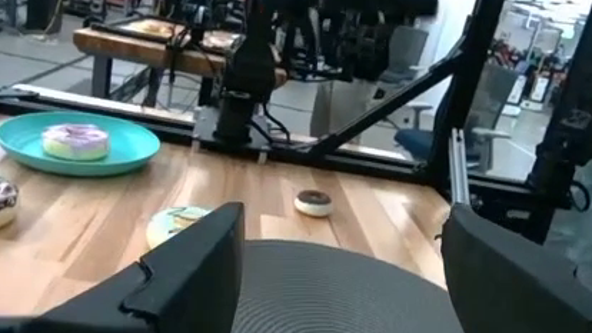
1. Is the spot at pixel (529, 45) nearer to the camera than the spot at pixel (348, 259), or the other way round?
the spot at pixel (348, 259)
2. Give the depth of the spot at pixel (391, 245) relative to the camera. Give it in mm.
570 millimetres
3. is the camera less than 3000 millimetres away from the spot at pixel (130, 7)
Reply YES or NO.
NO
4. I need to know if the spot at pixel (308, 313) is closer than 200 millimetres to the camera. Reply YES or NO.
NO
5. Distance between the spot at pixel (130, 7) and the spot at pixel (529, 45) please
Give it in mm.
3452 millimetres
6. Is the spot at pixel (66, 72) at a shallower depth than the spot at pixel (143, 216)? Reply YES or NO.
NO
7. Could you work out the distance between the spot at pixel (143, 216) and the spot at pixel (391, 245) (mm)?
292 millimetres
